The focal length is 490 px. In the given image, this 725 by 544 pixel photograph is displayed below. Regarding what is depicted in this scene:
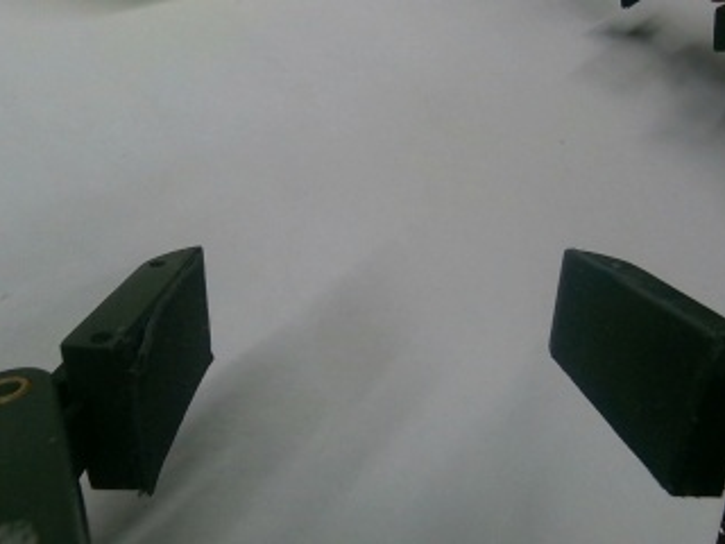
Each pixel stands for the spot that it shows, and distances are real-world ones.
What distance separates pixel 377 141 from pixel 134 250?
0.341 feet

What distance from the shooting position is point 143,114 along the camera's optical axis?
0.550ft

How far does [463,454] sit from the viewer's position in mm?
140

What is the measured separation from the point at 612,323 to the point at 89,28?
0.203m

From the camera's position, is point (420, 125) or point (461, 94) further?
point (461, 94)

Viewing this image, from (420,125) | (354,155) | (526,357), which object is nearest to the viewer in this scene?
(526,357)

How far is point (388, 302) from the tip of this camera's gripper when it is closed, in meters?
0.048

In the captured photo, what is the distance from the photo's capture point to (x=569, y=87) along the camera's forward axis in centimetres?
27.4

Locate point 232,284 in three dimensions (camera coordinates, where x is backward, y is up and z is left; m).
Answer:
(-0.144, -0.004, 0.039)

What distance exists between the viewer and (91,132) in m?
0.157

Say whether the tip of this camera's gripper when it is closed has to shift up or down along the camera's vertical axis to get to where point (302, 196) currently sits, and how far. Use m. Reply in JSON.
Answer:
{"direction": "up", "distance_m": 0.029}

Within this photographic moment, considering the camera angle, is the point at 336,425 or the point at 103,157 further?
the point at 103,157

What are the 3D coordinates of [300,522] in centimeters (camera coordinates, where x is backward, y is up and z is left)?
(-11.7, -6.0, 1.5)

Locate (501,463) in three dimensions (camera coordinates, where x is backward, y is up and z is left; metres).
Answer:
(-0.142, -0.055, -0.039)

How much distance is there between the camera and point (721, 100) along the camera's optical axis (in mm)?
320

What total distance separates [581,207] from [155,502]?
0.643ft

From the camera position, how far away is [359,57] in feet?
0.739

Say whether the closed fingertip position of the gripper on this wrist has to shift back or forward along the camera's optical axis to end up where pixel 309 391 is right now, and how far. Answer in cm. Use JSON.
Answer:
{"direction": "forward", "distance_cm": 2.3}

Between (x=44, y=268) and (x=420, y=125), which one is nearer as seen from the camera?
(x=44, y=268)

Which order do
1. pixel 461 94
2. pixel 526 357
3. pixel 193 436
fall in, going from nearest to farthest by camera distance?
1. pixel 193 436
2. pixel 526 357
3. pixel 461 94

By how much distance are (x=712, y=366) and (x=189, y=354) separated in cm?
8.0

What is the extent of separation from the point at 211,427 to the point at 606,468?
11.7cm

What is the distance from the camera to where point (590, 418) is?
161 mm

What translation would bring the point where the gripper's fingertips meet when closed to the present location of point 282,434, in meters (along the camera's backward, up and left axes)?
(-0.014, -0.040, 0.024)

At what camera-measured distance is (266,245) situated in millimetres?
155

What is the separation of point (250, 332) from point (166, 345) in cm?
6.3

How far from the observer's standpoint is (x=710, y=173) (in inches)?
10.57
